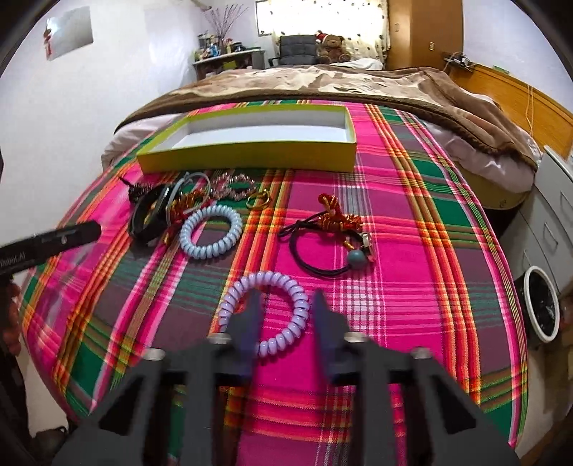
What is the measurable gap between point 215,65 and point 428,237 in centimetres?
285.3

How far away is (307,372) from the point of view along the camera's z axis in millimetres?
100

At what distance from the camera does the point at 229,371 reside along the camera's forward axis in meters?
0.07

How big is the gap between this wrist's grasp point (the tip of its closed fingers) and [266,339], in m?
0.03

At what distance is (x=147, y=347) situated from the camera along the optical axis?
109 mm

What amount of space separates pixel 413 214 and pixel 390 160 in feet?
0.30

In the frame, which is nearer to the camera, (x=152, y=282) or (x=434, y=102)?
(x=152, y=282)

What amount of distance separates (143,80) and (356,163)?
6.710ft

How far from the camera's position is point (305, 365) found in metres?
0.10

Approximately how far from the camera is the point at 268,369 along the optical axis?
10.3 cm

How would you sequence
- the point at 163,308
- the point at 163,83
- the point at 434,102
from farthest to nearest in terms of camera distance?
the point at 163,83 > the point at 434,102 > the point at 163,308

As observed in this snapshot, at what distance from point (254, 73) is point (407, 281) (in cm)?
172.0

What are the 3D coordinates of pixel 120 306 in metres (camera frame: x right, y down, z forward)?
(-0.125, 0.050, 0.128)

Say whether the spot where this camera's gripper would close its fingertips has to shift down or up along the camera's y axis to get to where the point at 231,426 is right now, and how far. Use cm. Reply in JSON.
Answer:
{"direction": "down", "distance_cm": 5.8}

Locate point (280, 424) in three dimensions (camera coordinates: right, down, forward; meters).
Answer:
(-0.002, 0.091, 0.081)

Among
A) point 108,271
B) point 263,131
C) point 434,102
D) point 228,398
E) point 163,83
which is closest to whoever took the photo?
point 228,398

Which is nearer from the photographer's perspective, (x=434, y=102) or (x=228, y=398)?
(x=228, y=398)

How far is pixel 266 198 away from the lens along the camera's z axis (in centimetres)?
19.6

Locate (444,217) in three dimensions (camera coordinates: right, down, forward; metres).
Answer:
(0.149, -0.022, 0.167)

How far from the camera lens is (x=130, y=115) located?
64.7 centimetres

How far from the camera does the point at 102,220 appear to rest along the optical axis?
0.665 feet

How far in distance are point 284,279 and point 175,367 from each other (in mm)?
82

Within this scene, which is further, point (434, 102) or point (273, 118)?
point (434, 102)

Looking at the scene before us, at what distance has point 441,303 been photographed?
0.379ft

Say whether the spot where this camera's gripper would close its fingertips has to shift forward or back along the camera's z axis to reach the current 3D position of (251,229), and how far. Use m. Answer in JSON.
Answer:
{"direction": "forward", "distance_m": 0.043}

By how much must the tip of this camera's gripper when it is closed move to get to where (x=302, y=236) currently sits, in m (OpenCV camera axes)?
(0.012, -0.040, 0.034)

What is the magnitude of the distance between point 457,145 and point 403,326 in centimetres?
63.6
